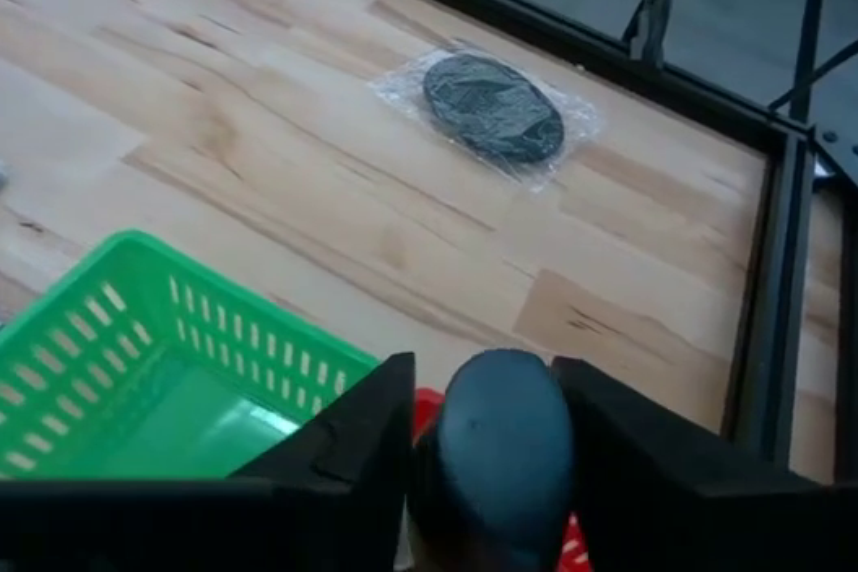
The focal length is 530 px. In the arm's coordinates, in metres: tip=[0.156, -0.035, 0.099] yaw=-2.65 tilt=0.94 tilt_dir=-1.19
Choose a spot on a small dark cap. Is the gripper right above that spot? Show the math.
Small dark cap: at (506, 424)
Spot straight below the gripper: (412, 491)
Gap right in the picture ≈ -0.003 m
Gap up in the picture ≈ -0.019 m, after correcting for the viewing angle (in raw pixels, the point is above the landing spot)
Picture right, in the arm's axes = (cos(yaw), sin(yaw)) = (cos(-2.65), sin(-2.65)) = (-0.882, -0.472)
Picture up, in the arm's axes = (-sin(yaw), cos(yaw)) = (0.472, -0.882)
Move = gap right × picture right + gap up × picture up = -0.003 × (-0.882, -0.472) + (-0.019) × (0.472, -0.882) = (-0.006, 0.018) m
Goal = tip + move = (0.156, -0.035) + (-0.006, 0.018) = (0.150, -0.017) m
Distance to move = √((-0.006)² + 0.018²) = 0.019 m
Lined up (within 0.02 m)? 0.019 < 0.02, so yes
